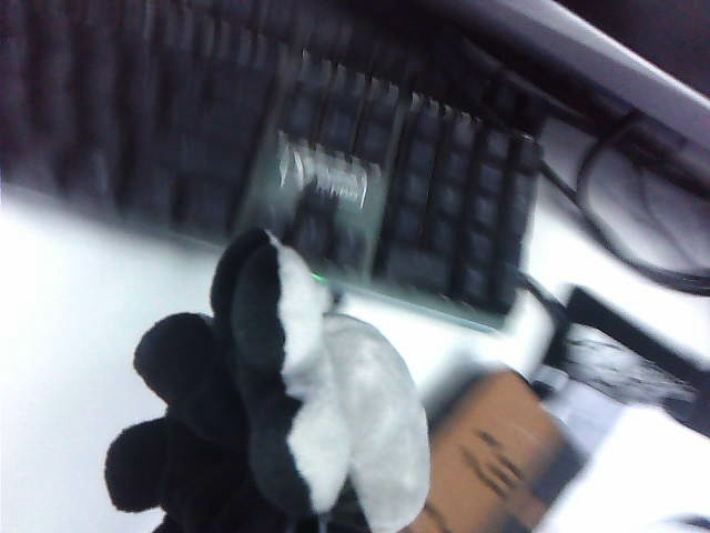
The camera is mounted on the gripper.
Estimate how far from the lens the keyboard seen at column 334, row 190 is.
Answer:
Roughly 24.5 centimeters from the viewpoint.
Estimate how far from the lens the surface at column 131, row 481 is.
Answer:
Roughly 12.0 centimeters from the viewpoint.
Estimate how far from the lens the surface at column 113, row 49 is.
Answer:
Roughly 23.0 centimeters from the viewpoint.
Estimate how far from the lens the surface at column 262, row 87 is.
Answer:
Roughly 24.2 centimeters from the viewpoint.
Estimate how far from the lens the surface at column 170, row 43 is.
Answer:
Roughly 23.6 centimeters from the viewpoint.
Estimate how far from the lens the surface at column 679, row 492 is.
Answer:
Roughly 29.2 centimeters from the viewpoint.
